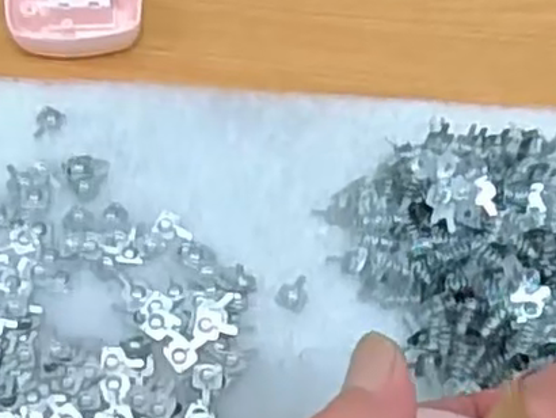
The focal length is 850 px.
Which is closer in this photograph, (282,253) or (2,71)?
(282,253)

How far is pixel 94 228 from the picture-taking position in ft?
0.999

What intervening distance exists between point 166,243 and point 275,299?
0.146ft

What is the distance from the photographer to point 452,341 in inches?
11.17

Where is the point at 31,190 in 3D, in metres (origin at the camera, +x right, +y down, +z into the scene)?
(-0.091, -0.007, 0.311)

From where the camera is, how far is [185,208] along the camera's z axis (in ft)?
1.025

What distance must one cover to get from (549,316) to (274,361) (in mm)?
90

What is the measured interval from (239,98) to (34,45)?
0.287ft

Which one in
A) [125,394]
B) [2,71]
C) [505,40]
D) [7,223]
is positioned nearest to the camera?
[125,394]

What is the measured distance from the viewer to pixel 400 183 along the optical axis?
30.7 cm

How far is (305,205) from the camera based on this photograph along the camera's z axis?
31.8 cm

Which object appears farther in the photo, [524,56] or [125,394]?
[524,56]

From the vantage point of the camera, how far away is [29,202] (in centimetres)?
30.8

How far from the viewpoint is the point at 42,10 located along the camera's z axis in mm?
348

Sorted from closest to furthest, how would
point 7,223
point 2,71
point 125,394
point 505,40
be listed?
1. point 125,394
2. point 7,223
3. point 2,71
4. point 505,40

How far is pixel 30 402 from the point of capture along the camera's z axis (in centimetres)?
27.2

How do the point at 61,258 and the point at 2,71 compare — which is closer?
the point at 61,258

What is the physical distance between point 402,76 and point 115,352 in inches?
6.69

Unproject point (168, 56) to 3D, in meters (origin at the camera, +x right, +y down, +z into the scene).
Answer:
(-0.045, -0.063, 0.354)

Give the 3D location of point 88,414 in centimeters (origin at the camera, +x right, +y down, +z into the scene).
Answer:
(-6.2, 6.7, 27.0)

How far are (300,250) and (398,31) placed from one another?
4.77 inches

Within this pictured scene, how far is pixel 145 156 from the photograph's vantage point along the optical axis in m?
0.324

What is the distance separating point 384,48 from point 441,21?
3.1 cm
